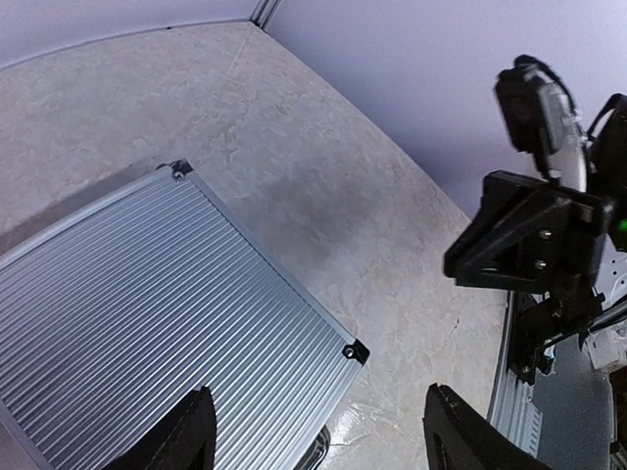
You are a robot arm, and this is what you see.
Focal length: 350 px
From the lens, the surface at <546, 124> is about 6 inches away.
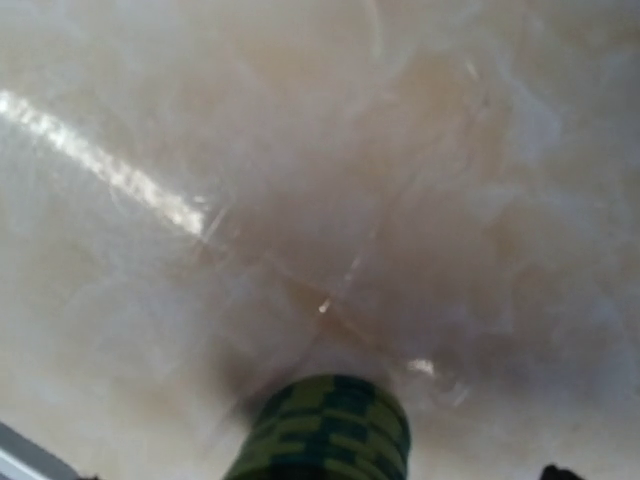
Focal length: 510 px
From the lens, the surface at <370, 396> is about 5 inches away.
